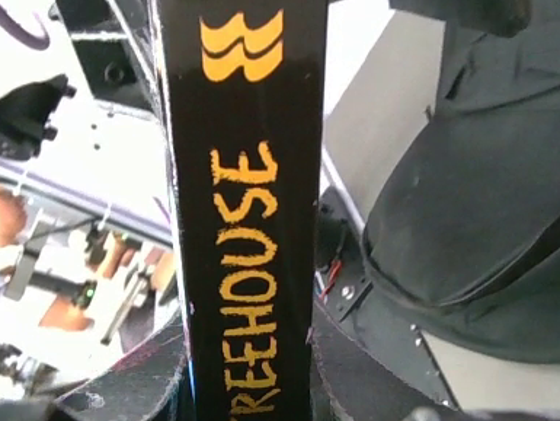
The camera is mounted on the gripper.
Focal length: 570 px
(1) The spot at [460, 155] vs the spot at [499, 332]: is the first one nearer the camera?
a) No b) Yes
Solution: a
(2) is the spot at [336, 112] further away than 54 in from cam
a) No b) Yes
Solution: a
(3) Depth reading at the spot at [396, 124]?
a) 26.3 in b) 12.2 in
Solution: a
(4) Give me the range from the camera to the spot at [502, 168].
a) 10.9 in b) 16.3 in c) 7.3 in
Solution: b
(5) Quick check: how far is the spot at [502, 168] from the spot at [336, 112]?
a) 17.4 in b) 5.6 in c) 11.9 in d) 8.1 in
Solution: a
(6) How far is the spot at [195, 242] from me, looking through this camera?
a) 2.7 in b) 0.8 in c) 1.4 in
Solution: a
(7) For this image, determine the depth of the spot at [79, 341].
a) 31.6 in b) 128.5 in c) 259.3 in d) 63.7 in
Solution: d
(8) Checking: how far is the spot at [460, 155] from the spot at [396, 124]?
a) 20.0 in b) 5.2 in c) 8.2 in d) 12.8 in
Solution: c
